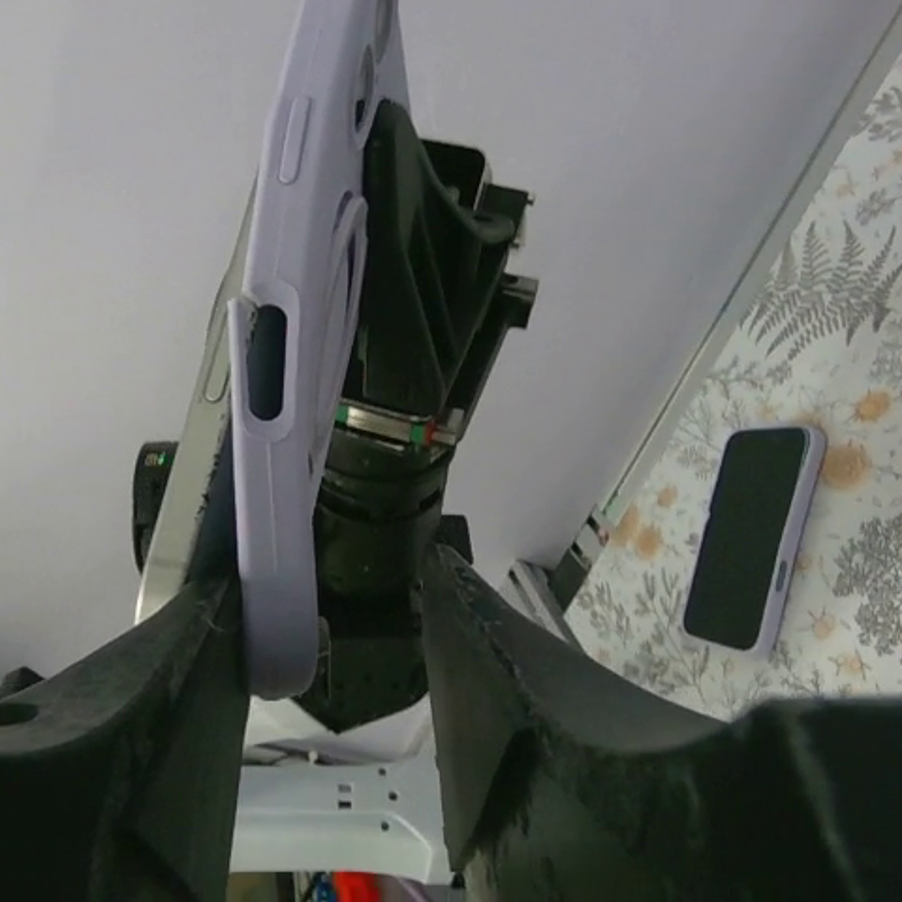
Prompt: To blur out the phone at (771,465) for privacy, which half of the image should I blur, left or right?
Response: Right.

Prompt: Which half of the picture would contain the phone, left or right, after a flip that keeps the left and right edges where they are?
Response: Right.

